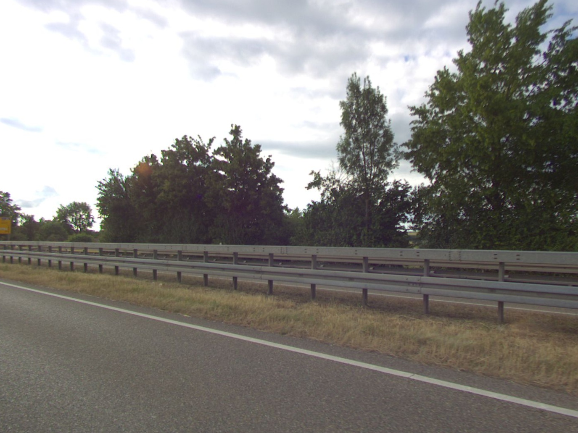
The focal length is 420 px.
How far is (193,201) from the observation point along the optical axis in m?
32.1

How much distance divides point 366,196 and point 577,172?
30.1ft

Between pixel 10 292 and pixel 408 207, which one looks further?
pixel 408 207

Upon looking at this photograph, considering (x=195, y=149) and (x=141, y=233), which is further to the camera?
(x=141, y=233)

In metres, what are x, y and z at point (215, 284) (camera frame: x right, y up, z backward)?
(-2.22, -2.00, -12.57)

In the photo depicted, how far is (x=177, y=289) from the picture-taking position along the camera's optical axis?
37.7ft

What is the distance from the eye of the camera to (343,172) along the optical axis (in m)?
24.6

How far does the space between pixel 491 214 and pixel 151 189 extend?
27.9 m

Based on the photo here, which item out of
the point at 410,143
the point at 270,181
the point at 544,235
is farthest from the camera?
the point at 270,181

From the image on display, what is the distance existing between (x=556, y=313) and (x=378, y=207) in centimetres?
1425

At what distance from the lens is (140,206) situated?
35.4 meters

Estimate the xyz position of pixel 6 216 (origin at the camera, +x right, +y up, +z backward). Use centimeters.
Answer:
(-4603, 3, -6750)

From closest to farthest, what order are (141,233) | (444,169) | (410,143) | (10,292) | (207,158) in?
(10,292), (410,143), (444,169), (207,158), (141,233)

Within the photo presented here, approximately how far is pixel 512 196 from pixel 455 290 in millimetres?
12294

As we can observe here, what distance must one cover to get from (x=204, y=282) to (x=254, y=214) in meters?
15.5

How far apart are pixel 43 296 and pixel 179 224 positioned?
24.0 metres

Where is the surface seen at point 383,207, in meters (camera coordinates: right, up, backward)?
(4.84, 0.44, -21.61)

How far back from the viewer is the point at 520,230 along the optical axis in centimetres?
1764

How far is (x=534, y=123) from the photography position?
15995 millimetres

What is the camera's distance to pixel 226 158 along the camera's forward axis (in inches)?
1165

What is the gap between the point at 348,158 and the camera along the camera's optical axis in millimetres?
22796

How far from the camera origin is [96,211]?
39494 millimetres

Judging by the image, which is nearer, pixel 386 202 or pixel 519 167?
pixel 519 167
